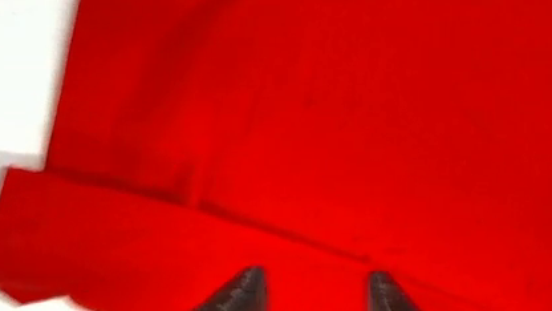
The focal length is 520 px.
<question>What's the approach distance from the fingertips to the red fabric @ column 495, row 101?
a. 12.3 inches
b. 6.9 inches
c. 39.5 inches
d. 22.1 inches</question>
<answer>b</answer>
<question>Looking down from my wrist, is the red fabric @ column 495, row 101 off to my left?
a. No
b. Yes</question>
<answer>a</answer>
